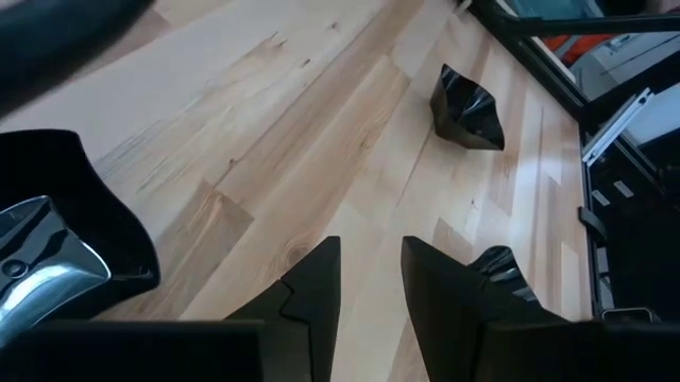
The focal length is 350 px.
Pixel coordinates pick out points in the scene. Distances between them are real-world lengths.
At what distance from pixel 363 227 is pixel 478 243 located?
0.450ft

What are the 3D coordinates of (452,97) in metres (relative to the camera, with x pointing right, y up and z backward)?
(0.119, 0.105, -0.371)

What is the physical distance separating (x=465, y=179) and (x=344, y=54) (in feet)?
0.608

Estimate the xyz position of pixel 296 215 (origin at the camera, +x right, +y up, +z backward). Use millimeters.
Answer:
(-32, -15, -246)

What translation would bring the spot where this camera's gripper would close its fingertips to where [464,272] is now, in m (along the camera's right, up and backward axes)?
(0.018, 0.001, 0.031)

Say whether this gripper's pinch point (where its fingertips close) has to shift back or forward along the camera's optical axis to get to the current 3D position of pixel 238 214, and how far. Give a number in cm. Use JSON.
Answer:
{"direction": "forward", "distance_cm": 11.4}

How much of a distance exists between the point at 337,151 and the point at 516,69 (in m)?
0.477

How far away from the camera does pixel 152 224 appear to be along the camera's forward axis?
194 mm

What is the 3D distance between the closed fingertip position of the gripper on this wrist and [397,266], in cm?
17.2

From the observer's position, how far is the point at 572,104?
2.084 feet

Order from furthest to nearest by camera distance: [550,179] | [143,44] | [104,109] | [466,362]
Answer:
[550,179]
[143,44]
[104,109]
[466,362]

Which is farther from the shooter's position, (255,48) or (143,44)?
(255,48)

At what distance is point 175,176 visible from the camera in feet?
0.697

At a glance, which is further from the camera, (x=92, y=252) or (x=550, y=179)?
(x=550, y=179)

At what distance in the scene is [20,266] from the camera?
157 millimetres

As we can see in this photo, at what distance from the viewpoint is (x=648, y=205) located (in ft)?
2.253

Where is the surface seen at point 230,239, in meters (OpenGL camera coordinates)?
(-0.070, -0.028, -0.214)

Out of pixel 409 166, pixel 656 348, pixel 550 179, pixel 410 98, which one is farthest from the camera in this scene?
pixel 550 179

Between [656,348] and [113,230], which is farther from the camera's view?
[113,230]

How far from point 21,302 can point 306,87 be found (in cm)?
23.8

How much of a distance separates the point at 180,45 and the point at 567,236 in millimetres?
482

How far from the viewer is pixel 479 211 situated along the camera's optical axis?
0.363m

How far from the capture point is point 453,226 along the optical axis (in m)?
0.330

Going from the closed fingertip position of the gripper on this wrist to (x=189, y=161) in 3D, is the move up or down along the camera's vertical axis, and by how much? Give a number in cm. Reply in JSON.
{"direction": "up", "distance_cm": 4.0}

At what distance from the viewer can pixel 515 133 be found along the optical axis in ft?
1.609

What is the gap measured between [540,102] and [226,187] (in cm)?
57.8

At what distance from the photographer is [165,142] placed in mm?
218
